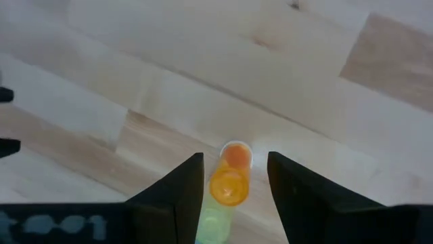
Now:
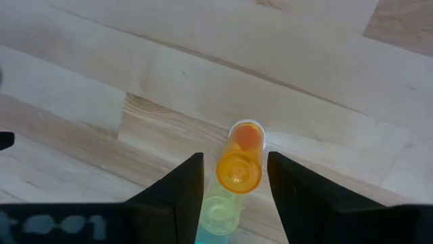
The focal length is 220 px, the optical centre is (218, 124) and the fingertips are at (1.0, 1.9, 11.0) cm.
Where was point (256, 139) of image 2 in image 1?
[245, 159]
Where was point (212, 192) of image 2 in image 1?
[206, 205]
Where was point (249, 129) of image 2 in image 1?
[239, 149]
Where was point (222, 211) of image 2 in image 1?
[214, 222]
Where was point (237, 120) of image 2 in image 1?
[228, 141]
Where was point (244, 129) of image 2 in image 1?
[234, 149]
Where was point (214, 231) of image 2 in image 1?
[207, 241]
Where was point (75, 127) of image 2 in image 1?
[75, 138]
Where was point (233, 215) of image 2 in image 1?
[224, 226]
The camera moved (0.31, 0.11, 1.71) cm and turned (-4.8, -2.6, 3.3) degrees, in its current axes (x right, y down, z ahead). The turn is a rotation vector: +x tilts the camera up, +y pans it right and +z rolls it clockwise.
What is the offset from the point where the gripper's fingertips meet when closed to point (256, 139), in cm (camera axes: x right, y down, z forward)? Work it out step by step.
Match in image 1: (245, 159)
Lens distortion: small
Corrected for the turn = (245, 159) rotated by (4.8, 2.6, -3.3) degrees = (256, 139)
Disparity in x = 256 - 256 = 0 px, too small to triangulate
Depth by eye: about 13.7 cm
Right of the camera = (x - centre x) * depth / focal length = (256 - 218) * 13.7 / 220 = 2.4 cm
Down from the camera = (y - centre y) * depth / focal length = (139 - 124) * 13.7 / 220 = 0.9 cm
Offset = (right, down, depth) - fingertips = (2.4, 0.9, 13.7) - (1.0, 1.9, 11.0) = (1.4, -1.0, 2.7) cm
Would closing now pinch that exact spot? no
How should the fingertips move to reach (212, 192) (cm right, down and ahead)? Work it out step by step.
Match in image 1: (206, 205)
Lens distortion: small
Corrected for the turn = (206, 205) rotated by (4.8, 2.6, -3.3) degrees = (220, 185)
Disparity in x = 220 - 212 = 8 px, too small to triangulate
Depth by eye: about 11.6 cm
Right of the camera = (x - centre x) * depth / focal length = (212 - 218) * 11.6 / 220 = -0.3 cm
Down from the camera = (y - centre y) * depth / focal length = (192 - 124) * 11.6 / 220 = 3.6 cm
Offset = (right, down, depth) - fingertips = (-0.3, 3.6, 11.6) - (1.0, 1.9, 11.0) = (-1.3, 1.7, 0.6) cm
Would closing now pinch that exact spot? no
